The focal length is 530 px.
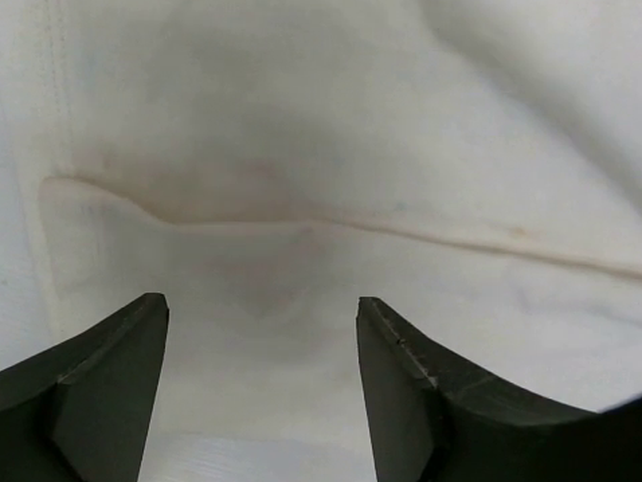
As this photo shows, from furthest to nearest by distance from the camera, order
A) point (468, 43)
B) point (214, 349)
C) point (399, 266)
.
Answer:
1. point (214, 349)
2. point (399, 266)
3. point (468, 43)

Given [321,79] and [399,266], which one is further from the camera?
[399,266]

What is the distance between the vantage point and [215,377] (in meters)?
0.225

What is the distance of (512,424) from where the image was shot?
54mm

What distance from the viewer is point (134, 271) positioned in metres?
0.194

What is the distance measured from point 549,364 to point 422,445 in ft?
0.515

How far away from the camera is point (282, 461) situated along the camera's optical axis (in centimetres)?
25.5

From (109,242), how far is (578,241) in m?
0.164

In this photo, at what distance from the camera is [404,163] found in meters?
0.171

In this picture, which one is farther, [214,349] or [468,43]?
[214,349]

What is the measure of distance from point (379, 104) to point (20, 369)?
120mm

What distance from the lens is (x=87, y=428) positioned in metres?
0.089

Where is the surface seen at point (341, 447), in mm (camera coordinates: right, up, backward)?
(10, -98, -249)

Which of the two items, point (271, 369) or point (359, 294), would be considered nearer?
point (359, 294)

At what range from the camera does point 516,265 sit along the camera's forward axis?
0.191 meters

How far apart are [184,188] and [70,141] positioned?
40mm

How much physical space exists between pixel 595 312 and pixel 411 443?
0.472ft

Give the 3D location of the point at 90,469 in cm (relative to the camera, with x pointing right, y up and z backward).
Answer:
(-4.1, -4.1, -8.9)

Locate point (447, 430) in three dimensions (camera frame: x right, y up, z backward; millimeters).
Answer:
(17, -25, -70)

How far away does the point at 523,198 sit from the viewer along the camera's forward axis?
177mm

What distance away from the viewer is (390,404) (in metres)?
0.105

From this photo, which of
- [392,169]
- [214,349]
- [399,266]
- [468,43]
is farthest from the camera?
[214,349]
